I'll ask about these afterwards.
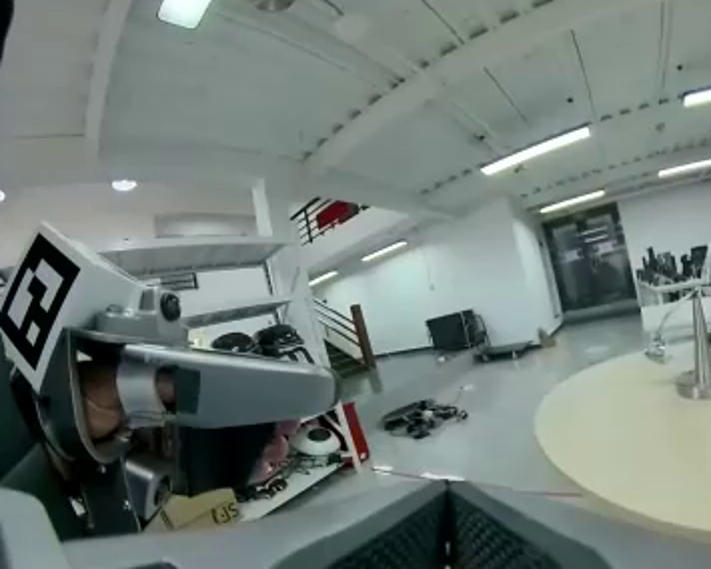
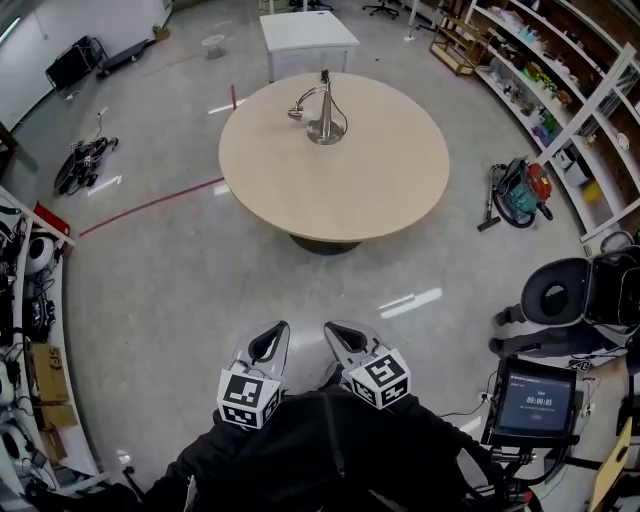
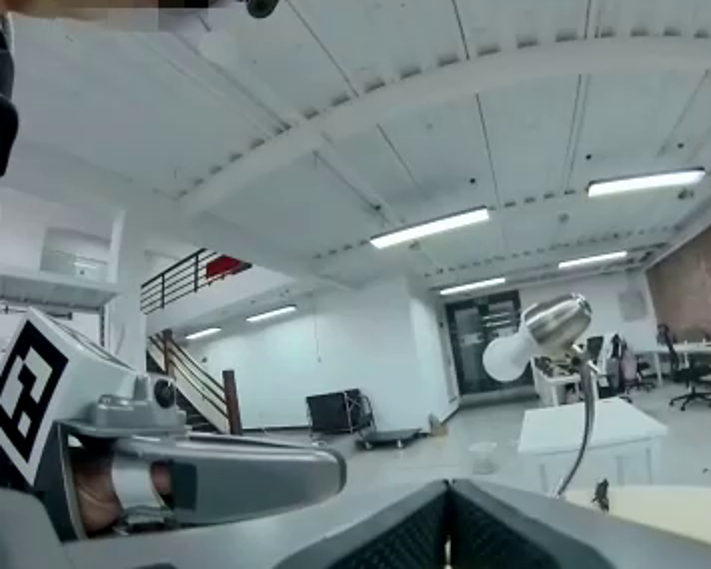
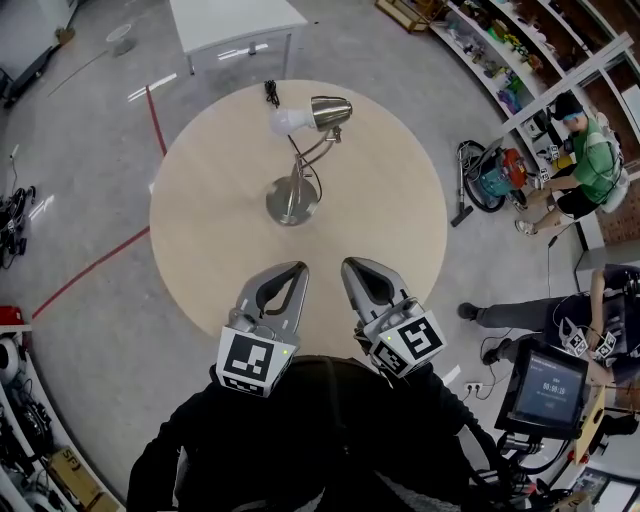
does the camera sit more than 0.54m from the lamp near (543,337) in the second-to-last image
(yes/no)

No.

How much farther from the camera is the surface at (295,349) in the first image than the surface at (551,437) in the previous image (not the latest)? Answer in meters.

1.24m.

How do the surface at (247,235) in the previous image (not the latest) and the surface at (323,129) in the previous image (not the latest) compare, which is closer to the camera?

The surface at (323,129) in the previous image (not the latest).

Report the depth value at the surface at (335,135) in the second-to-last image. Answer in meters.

2.07m.

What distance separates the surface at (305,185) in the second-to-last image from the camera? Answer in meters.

2.97m.

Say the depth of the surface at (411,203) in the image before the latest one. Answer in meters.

3.39m.

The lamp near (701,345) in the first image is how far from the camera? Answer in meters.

0.38m.

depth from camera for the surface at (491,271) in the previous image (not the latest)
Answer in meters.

5.06m.

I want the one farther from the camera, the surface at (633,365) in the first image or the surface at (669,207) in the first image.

The surface at (669,207) in the first image.

